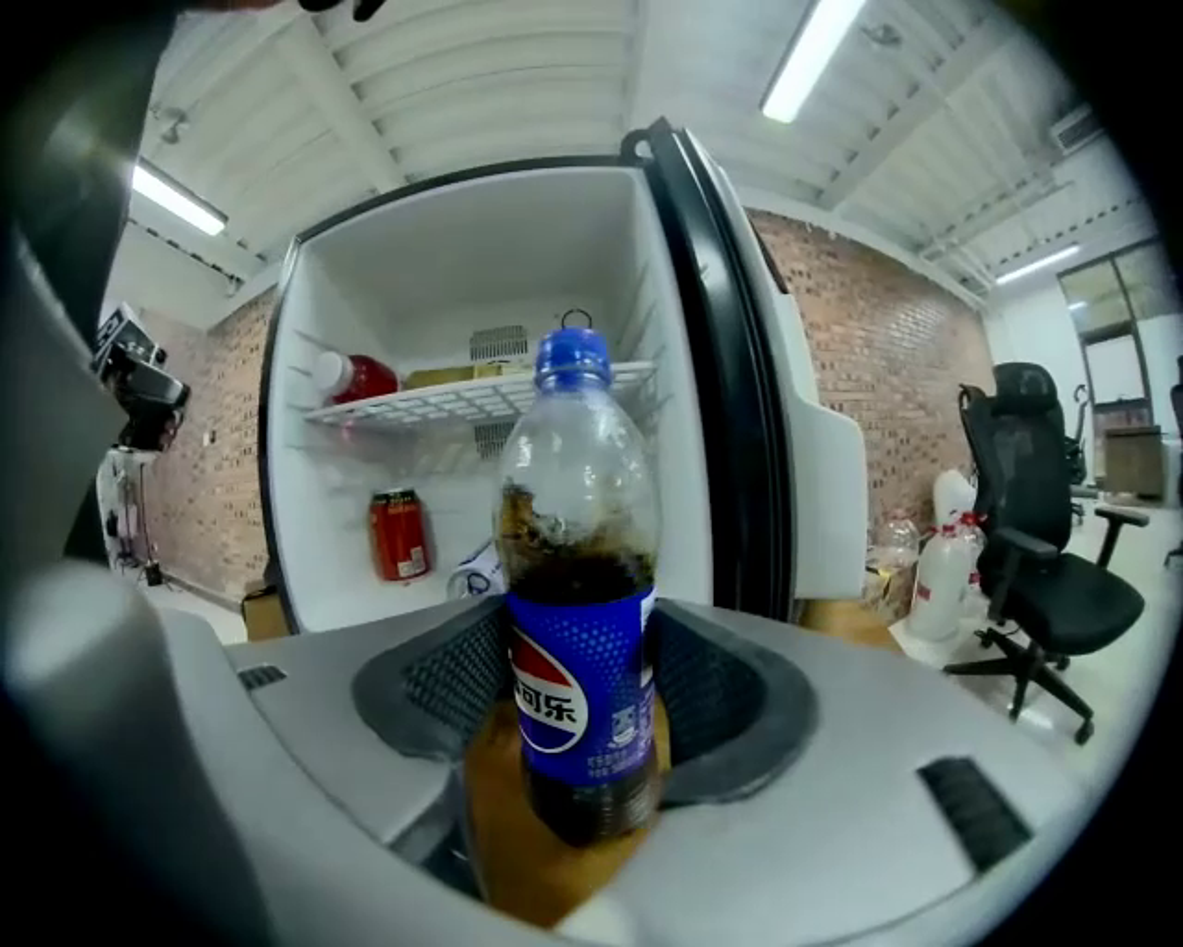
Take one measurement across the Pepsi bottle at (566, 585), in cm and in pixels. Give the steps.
Physical size ≈ 4.7 cm
Edges: (507, 585), (655, 585)
Size in the image = 655 - 507 = 148 px
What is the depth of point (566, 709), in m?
0.074
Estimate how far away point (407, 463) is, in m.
0.390
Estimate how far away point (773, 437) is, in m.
0.154
